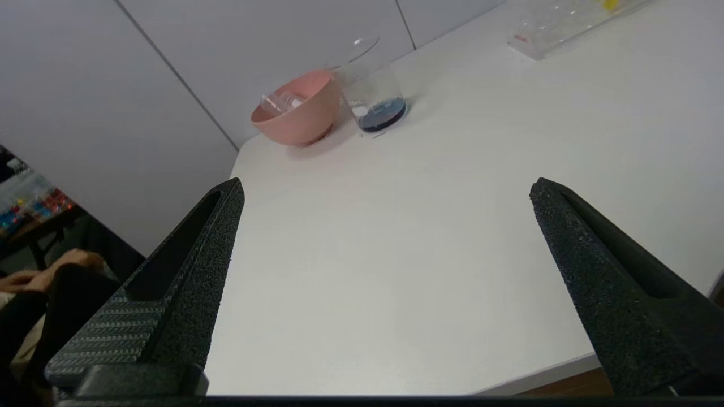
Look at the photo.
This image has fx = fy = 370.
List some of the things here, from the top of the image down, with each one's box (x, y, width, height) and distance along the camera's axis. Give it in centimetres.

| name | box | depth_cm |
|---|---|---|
| clear glass cup | [326, 37, 81, 96] | 45.8 |
| pink bowl | [251, 70, 90, 76] | 53.1 |

